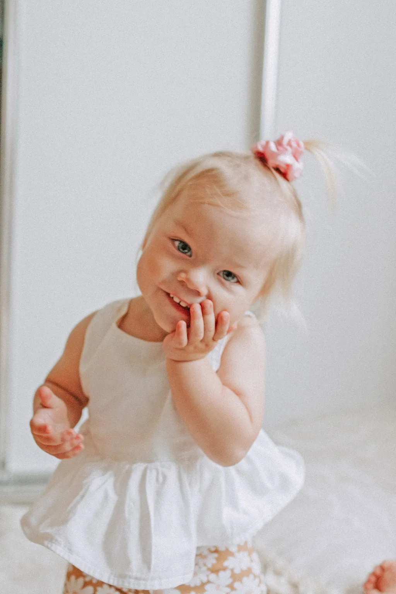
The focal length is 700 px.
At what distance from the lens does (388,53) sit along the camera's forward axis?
1882 mm

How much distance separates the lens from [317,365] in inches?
80.2

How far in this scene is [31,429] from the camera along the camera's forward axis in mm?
894

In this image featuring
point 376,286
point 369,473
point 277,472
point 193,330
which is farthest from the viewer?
point 376,286

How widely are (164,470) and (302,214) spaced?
0.40 metres

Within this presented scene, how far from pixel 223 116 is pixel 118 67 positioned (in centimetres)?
29

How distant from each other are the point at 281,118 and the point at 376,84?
0.29 metres

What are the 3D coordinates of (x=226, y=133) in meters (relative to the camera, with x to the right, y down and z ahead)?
(0.07, -0.42, 1.79)

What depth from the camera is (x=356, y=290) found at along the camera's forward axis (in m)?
2.01

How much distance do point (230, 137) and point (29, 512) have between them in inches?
44.5

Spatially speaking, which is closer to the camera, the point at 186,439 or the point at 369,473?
the point at 186,439

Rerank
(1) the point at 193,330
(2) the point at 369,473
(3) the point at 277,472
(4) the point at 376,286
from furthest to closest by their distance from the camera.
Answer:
(4) the point at 376,286 > (2) the point at 369,473 > (3) the point at 277,472 > (1) the point at 193,330

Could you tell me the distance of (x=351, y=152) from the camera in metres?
1.88

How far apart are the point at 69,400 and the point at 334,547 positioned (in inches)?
25.6

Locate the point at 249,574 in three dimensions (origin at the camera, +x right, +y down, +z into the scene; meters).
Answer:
(0.07, 0.39, 0.99)

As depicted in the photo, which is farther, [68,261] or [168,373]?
[68,261]

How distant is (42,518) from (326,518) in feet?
2.33

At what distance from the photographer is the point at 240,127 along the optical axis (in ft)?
5.90

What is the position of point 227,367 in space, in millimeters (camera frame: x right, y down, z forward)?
(39, 94, 938)

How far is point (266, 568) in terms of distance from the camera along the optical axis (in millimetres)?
1338

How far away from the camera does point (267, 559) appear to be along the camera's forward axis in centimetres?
136

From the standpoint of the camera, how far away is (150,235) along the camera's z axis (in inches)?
38.3

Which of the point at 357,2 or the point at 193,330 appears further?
the point at 357,2
